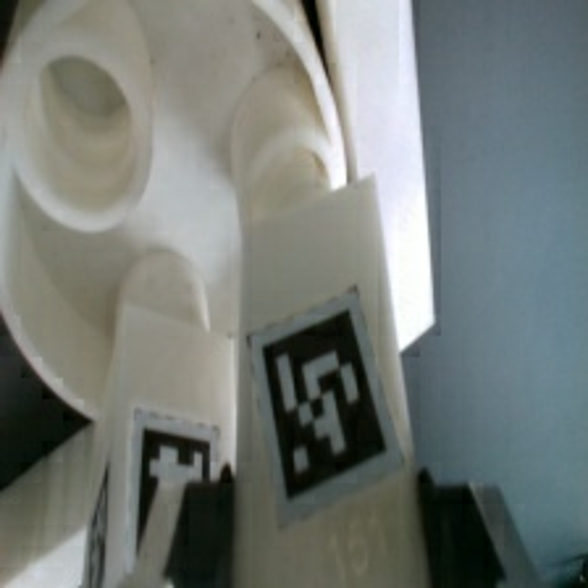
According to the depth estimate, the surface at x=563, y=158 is 193 millimetres from the camera.
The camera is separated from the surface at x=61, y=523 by 173 millimetres.
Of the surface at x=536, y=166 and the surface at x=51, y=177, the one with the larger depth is the surface at x=536, y=166.
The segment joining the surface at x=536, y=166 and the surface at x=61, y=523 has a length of 226 millimetres.
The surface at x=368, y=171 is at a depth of 128 millimetres.
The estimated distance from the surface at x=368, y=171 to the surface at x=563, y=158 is 121 millimetres.
